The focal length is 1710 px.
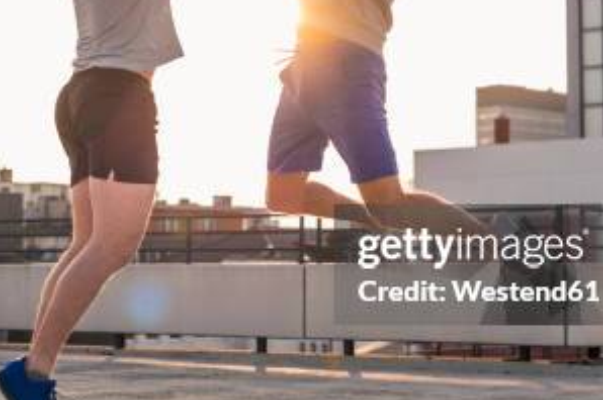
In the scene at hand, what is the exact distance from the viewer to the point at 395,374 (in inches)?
673

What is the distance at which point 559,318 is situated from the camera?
710 inches

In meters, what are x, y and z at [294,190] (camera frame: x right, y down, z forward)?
(-0.02, -0.03, 5.11)

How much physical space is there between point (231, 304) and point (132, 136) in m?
15.4

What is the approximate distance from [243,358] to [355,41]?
46.0 ft

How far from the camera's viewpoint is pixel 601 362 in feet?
58.8

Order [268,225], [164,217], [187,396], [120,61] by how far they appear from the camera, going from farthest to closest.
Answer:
[268,225]
[164,217]
[187,396]
[120,61]

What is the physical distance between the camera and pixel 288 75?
5.05 metres

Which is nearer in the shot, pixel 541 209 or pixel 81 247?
pixel 81 247

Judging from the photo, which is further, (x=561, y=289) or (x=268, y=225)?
(x=268, y=225)

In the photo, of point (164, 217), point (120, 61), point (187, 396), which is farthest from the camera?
point (164, 217)

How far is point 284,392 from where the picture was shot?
1387 cm

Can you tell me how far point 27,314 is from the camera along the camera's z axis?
71.1ft

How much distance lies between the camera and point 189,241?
21.2 meters

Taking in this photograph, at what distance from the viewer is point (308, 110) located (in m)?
4.96

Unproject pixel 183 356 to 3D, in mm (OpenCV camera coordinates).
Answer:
(-1339, 1772, 19396)

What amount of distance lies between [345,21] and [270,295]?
14933 millimetres

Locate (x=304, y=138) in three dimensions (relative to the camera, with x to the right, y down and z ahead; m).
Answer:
(0.01, -0.18, 5.05)

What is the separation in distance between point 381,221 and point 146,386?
32.3 ft

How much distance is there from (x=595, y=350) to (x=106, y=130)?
14.2 meters

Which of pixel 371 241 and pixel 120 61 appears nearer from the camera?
pixel 120 61

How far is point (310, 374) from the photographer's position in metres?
16.7

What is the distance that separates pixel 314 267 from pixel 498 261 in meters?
2.06
